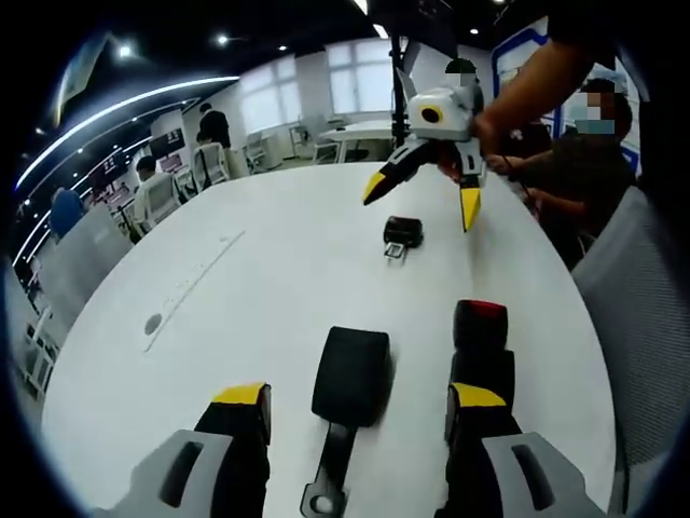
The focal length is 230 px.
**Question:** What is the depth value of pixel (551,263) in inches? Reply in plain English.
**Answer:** Maybe 9.6 in.

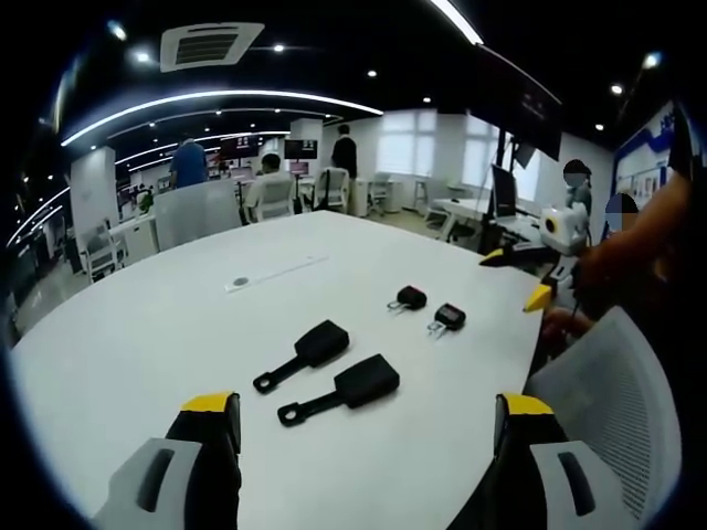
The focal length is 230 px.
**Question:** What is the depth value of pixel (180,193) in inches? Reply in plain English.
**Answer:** Maybe 31.1 in.

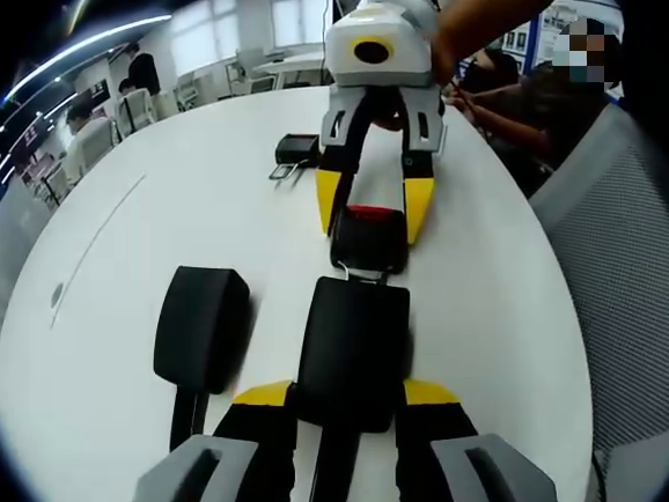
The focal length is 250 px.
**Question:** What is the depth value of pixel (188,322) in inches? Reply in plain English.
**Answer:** Maybe 4.5 in.

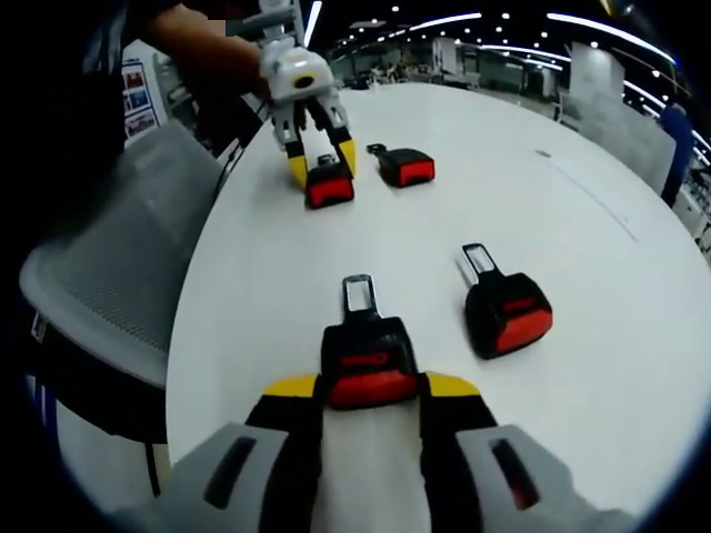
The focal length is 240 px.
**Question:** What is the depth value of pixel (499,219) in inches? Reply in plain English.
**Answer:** Maybe 7.9 in.

